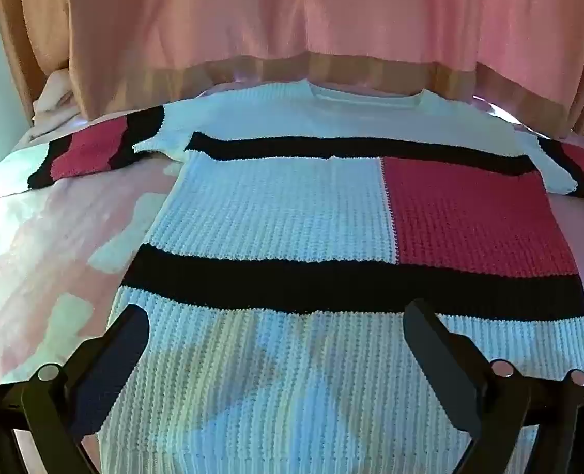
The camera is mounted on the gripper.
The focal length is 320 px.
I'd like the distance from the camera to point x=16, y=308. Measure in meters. 0.198m.
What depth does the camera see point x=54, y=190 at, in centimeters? 31.0cm.
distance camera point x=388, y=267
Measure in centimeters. 22.7cm.
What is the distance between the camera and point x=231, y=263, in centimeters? 23.0cm.
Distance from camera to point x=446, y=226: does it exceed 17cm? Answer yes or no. Yes.
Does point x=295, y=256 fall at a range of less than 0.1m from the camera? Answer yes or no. No.
